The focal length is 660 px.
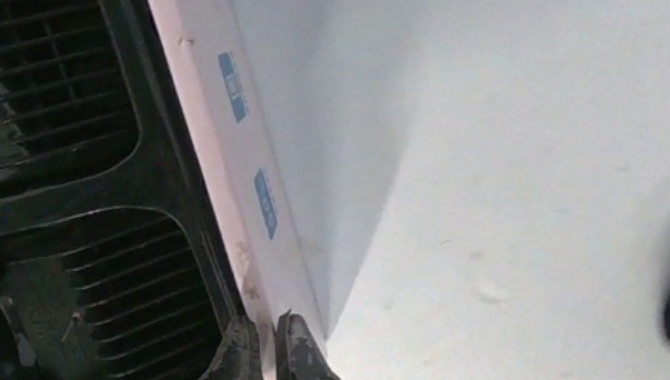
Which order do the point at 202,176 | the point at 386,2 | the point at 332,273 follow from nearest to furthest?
1. the point at 202,176
2. the point at 386,2
3. the point at 332,273

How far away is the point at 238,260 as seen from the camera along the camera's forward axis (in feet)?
0.437

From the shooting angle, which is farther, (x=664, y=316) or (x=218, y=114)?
(x=664, y=316)

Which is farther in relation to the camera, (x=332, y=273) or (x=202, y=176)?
(x=332, y=273)

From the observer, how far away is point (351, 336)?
207 millimetres

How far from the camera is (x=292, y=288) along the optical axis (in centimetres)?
16.8

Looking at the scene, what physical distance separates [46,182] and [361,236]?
0.091 m

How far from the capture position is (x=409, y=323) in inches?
8.03

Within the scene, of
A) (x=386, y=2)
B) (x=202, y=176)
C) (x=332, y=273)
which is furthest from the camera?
(x=332, y=273)

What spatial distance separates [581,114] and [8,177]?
0.147 metres

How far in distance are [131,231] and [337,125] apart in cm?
6.8

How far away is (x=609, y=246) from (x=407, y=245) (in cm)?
5.6

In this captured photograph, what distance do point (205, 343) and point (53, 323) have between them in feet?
0.123

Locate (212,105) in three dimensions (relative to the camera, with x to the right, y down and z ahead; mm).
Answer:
(-26, -17, 138)

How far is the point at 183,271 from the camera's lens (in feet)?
0.504

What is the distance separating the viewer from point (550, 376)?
8.11 inches

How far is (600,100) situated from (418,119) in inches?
1.86

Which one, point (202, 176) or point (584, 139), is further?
point (584, 139)

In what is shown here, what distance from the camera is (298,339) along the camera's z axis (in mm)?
122

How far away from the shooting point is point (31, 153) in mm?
146

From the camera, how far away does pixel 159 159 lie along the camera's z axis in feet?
0.465

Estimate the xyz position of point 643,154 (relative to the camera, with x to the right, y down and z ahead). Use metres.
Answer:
(0.082, -0.009, 0.187)

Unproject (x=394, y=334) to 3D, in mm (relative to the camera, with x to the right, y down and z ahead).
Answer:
(18, 45, 205)
